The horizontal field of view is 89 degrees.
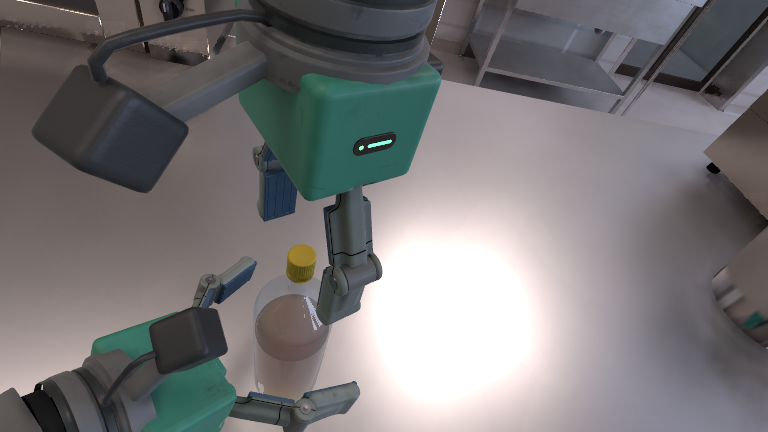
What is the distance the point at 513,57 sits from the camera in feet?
9.573

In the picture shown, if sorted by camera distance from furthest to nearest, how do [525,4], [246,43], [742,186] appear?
1. [525,4]
2. [742,186]
3. [246,43]

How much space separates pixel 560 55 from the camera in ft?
10.440

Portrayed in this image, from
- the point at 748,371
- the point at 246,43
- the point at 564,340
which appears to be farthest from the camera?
the point at 748,371

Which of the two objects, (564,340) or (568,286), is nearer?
(564,340)

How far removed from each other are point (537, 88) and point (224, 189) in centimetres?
313.8

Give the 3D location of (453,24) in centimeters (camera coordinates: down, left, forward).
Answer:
(-149.6, -54.3, 305.2)

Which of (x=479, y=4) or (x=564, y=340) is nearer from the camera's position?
(x=564, y=340)

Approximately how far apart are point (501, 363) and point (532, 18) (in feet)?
10.730

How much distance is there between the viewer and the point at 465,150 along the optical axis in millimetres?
724

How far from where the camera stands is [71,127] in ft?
0.315

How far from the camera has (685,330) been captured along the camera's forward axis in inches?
21.66

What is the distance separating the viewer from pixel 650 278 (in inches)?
23.86

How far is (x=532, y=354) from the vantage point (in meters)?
0.467

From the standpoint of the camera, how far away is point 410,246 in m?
0.537

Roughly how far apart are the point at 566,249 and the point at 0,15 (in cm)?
97.0

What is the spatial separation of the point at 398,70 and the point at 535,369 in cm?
43.3

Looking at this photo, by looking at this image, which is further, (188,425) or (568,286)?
(568,286)

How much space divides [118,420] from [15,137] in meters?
0.510

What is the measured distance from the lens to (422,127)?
0.155 meters

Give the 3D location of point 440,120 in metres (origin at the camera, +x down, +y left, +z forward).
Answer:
(-0.189, -0.112, 0.774)

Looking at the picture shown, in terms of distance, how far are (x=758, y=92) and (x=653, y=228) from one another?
4356mm

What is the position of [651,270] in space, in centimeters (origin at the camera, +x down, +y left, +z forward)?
(8.6, -42.4, 61.9)
